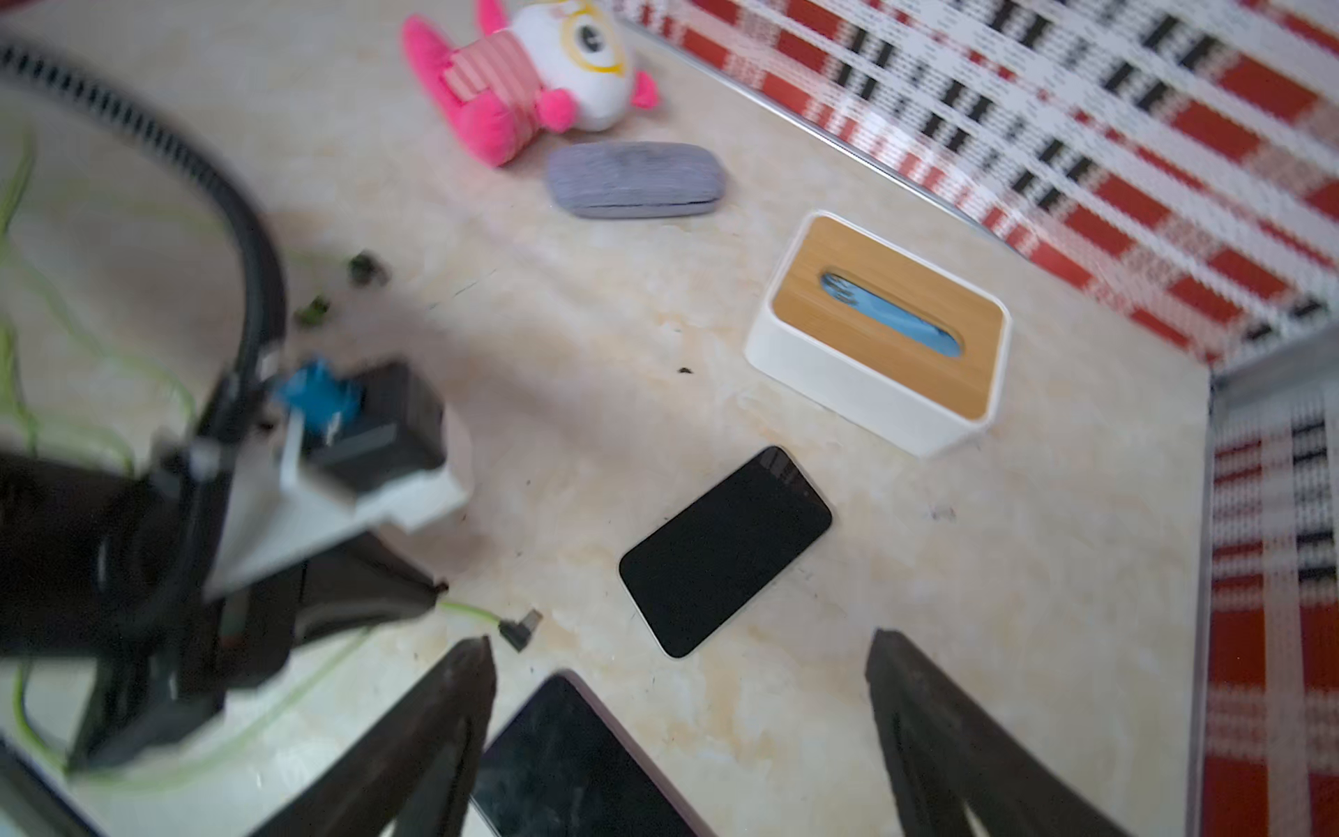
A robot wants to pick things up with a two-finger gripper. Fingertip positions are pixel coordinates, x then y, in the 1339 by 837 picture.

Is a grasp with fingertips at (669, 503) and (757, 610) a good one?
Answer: Yes

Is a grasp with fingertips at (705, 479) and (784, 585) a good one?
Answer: Yes

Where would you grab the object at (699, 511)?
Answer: [[688, 488], [769, 603]]

